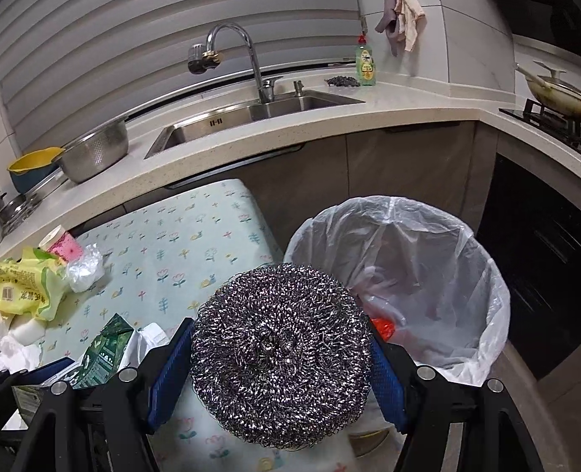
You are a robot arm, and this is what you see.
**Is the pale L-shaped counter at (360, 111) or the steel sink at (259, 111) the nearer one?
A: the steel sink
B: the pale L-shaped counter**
B

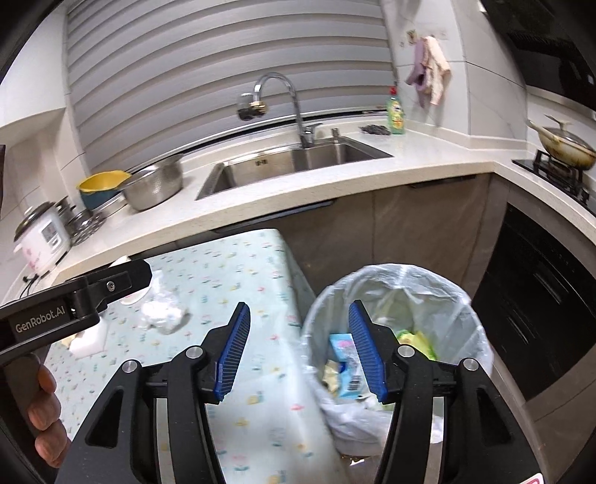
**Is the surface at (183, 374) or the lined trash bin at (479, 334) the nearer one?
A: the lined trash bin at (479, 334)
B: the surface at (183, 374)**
B

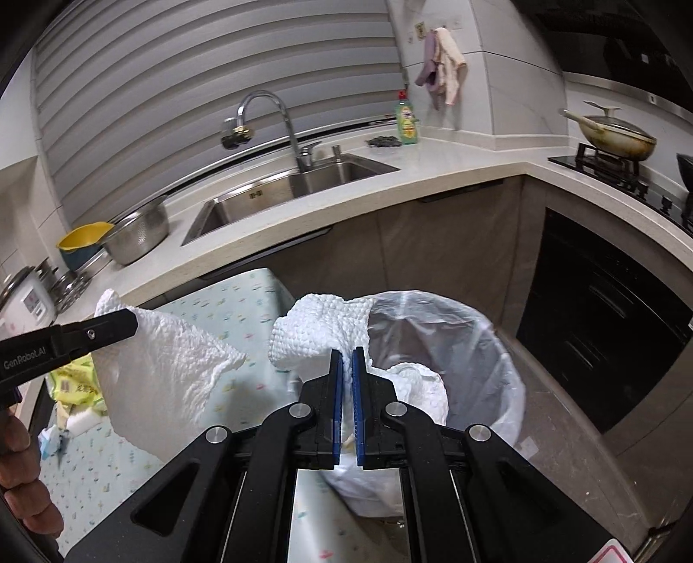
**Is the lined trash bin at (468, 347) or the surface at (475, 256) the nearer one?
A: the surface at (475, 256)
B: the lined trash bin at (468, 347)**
B

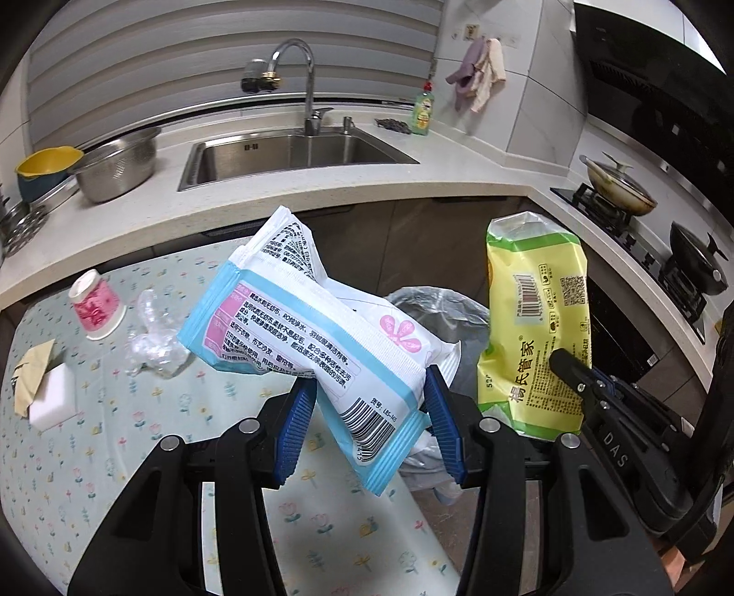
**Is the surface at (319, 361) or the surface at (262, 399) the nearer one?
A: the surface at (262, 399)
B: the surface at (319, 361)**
B

